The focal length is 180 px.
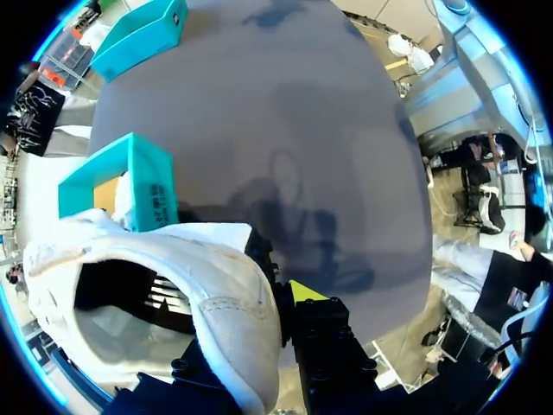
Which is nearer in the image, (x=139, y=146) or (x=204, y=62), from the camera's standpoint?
(x=139, y=146)

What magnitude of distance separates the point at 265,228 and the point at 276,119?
229mm

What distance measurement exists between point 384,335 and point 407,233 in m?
0.324

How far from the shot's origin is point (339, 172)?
14.37 inches

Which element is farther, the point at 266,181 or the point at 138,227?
the point at 266,181

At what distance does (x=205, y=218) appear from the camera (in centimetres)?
34.8

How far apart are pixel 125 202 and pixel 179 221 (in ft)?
0.404

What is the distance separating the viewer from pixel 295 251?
362mm

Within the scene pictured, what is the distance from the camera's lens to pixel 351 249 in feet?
1.219

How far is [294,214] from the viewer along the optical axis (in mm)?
360

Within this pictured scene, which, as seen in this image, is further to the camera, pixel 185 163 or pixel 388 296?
pixel 388 296

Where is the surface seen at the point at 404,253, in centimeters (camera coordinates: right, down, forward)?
(34.1, 11.0, 38.3)

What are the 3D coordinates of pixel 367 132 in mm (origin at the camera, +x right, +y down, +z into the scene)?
(223, -190, 369)

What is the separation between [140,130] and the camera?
0.330 m

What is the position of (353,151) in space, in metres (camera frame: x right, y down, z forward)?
(0.177, -0.135, 0.367)

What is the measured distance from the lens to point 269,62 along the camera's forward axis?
350 mm

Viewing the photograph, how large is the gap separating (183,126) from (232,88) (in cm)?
14.3

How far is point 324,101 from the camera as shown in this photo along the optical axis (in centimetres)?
36.1

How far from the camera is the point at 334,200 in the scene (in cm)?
36.6

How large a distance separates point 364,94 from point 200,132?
0.422 metres

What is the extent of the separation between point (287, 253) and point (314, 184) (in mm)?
150
